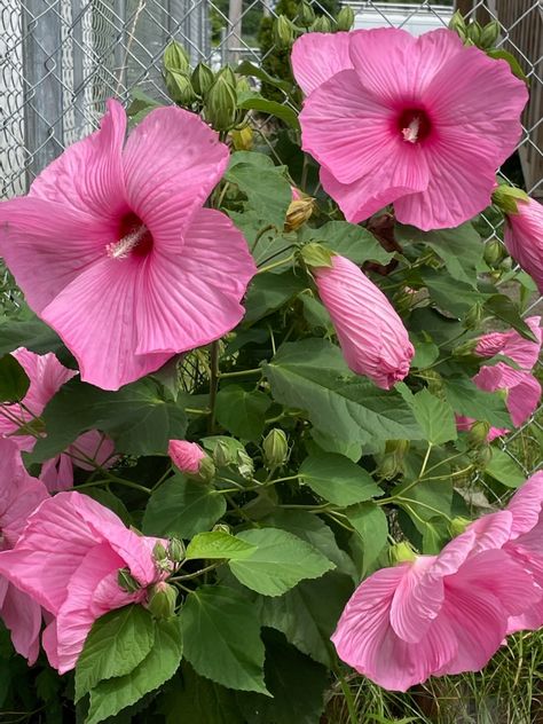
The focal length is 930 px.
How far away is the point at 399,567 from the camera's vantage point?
888 mm

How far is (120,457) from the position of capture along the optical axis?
114cm

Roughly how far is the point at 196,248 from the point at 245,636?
0.35 metres

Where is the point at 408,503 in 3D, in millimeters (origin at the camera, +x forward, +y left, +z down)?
(1052, -155, 160)

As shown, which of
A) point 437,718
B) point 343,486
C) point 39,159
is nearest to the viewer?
point 343,486

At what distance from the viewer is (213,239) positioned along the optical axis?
722mm

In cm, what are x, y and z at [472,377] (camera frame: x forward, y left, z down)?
(119, -26, 2)

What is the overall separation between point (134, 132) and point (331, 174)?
230 millimetres

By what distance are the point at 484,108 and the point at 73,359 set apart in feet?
1.49

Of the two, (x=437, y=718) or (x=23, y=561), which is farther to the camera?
(x=437, y=718)

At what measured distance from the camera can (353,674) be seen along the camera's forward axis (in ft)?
4.83

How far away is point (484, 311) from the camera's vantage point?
1.07 metres

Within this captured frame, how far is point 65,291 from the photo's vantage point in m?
0.77

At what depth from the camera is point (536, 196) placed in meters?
2.69

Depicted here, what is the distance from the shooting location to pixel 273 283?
3.02 ft

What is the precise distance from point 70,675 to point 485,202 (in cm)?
72

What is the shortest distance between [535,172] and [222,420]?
15.5 ft

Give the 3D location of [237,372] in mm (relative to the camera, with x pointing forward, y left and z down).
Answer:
(1003, 36, 12)

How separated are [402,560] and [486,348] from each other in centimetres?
29

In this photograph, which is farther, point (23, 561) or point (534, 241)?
point (534, 241)

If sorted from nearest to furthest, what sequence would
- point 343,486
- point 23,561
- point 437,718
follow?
1. point 23,561
2. point 343,486
3. point 437,718

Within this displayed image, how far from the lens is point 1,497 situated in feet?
2.96

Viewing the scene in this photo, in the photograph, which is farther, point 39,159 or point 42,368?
point 39,159
